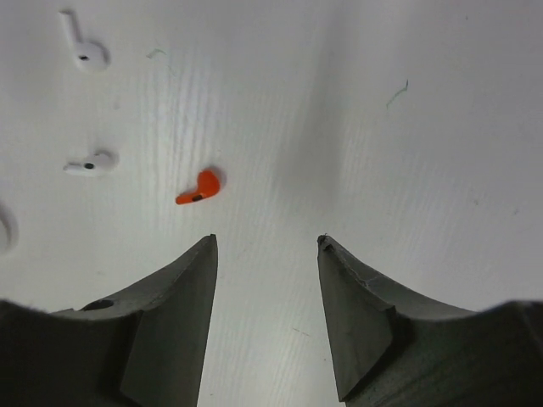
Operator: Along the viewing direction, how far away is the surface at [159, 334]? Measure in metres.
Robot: That's 0.069 metres.
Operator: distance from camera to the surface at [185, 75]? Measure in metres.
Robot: Maybe 0.185 metres.
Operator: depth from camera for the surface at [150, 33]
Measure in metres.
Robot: 0.178 metres or so.
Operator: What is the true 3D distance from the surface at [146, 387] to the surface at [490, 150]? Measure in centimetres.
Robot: About 20.7 centimetres, straight-line.
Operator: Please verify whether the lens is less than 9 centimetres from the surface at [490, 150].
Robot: no
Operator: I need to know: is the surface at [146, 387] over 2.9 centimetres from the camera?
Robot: yes
